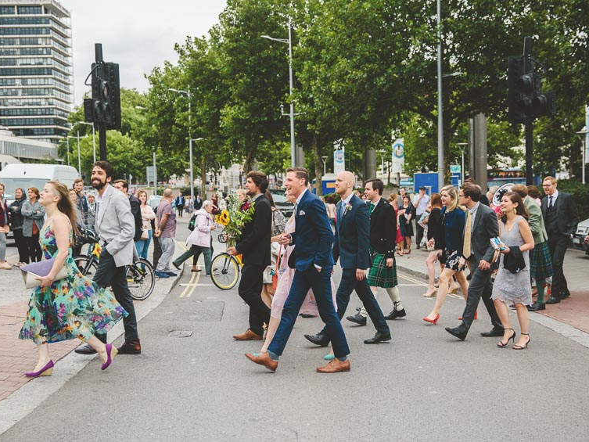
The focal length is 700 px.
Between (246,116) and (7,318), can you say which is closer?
(7,318)

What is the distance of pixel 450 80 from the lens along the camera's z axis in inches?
1018

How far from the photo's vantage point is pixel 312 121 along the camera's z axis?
41741mm

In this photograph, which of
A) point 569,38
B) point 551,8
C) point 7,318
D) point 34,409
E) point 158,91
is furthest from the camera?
point 158,91

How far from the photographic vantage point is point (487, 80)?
25021 millimetres

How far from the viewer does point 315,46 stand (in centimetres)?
3308

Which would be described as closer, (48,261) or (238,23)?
(48,261)

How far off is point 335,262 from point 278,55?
34.0 meters

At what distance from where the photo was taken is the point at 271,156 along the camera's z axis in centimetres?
7478

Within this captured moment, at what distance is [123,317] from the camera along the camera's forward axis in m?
6.56

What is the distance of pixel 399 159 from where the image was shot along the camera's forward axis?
103ft

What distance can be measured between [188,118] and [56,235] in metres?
43.3

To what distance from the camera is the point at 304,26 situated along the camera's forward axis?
3971cm

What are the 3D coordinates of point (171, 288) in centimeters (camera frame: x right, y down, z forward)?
(-223, 122, 1269)

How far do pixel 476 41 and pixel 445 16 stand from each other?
162 cm

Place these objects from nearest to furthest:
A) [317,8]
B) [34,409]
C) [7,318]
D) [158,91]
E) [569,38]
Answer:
[34,409], [7,318], [569,38], [317,8], [158,91]

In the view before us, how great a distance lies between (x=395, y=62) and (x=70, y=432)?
21715mm

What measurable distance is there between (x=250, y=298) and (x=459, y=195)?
2973mm

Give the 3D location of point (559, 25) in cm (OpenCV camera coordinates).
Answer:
(666, -491, 1740)

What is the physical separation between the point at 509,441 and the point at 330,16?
79.1 ft

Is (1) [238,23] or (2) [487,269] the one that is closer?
(2) [487,269]

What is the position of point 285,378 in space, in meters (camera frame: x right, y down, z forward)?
(-0.08, 1.38, 6.11)

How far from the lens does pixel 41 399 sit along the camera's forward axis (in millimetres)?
5490
